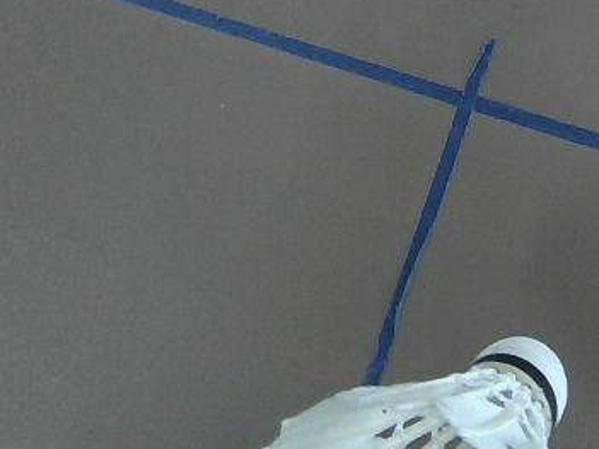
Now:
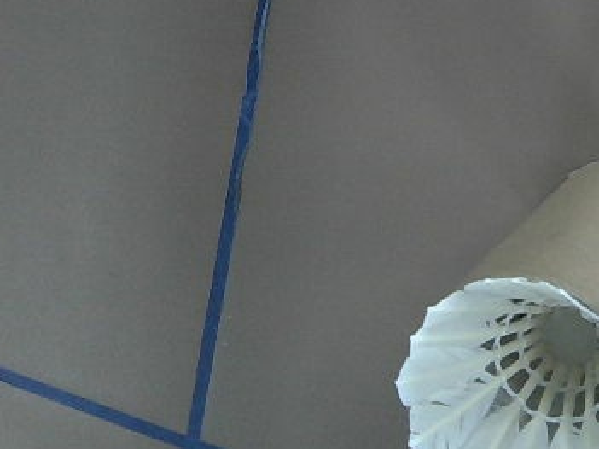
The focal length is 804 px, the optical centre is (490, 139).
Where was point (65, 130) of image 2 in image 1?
[158, 376]
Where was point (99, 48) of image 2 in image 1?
[215, 294]
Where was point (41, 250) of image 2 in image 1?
out of view
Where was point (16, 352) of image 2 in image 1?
out of view
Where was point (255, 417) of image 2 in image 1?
out of view
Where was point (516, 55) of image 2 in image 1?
out of view
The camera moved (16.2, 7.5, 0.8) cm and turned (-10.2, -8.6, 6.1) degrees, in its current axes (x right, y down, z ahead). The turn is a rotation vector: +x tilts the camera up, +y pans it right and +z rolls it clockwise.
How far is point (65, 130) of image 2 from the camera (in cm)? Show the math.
Match in image 1: (158, 376)
Lens distortion: small
Without the rotation = (158, 376) rotated by (10.2, 8.6, -6.1) degrees = (319, 244)
Parallax in x = 319 - 65 = 254 px
Pixels from centre = 319 - 490 = -171 px
Depth = (focal length * move right - pixels from centre * move ahead) / parallax = (804 * 16.2 - (-171) * 0.8) / 254 = (13024.8 - (-136.8)) / 254 = 13161.6 / 254 = 51.8 cm
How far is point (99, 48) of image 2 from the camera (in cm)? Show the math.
Match in image 1: (215, 294)
Lens distortion: small
Without the rotation = (215, 294) rotated by (10.2, 8.6, -6.1) degrees = (358, 166)
Parallax in x = 358 - 99 = 259 px
Pixels from centre = 358 - 490 = -132 px
Depth = (focal length * move right - pixels from centre * move ahead) / parallax = (804 * 16.2 - (-132) * 0.8) / 259 = (13024.8 - (-105.6)) / 259 = 13130.4 / 259 = 50.7 cm
